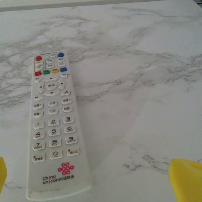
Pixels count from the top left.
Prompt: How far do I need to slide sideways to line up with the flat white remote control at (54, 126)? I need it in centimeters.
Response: left by 3.1 cm

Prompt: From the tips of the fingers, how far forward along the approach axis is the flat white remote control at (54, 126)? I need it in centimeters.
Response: 6.2 cm

